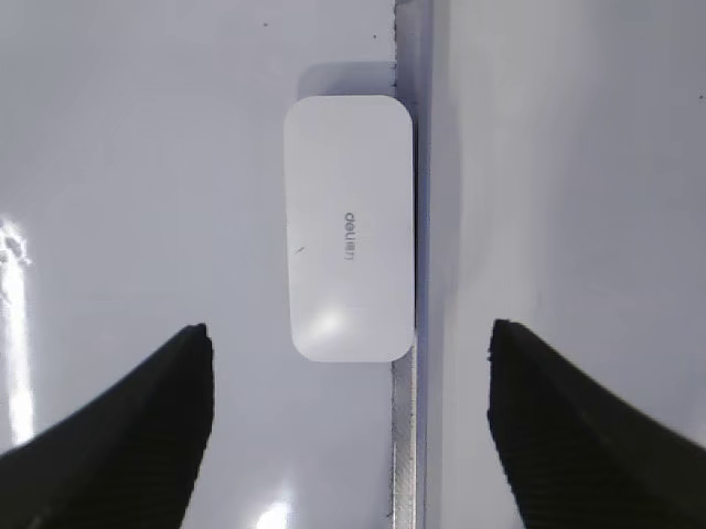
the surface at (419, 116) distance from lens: 11.4 inches
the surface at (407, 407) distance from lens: 12.0 inches
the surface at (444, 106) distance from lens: 11.5 inches
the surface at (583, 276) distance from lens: 12.0 inches
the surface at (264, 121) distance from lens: 11.4 inches
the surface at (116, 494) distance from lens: 2.9 inches
